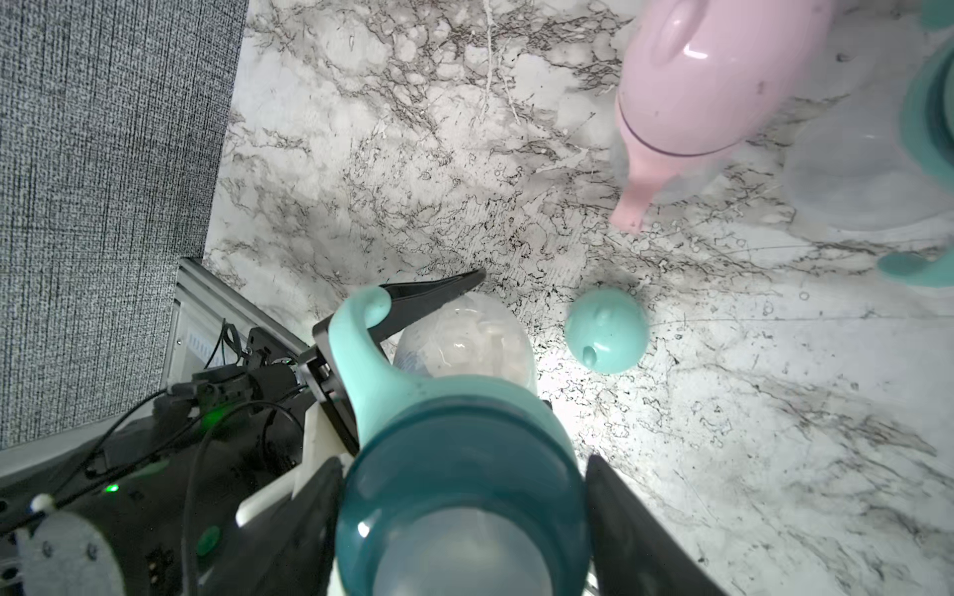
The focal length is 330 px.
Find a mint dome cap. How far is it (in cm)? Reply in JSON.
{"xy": [606, 330], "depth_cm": 25.9}
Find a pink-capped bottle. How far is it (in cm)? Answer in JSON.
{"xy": [707, 87], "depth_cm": 12.2}
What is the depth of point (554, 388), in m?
0.324
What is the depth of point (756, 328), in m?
0.258
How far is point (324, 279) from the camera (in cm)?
43.9
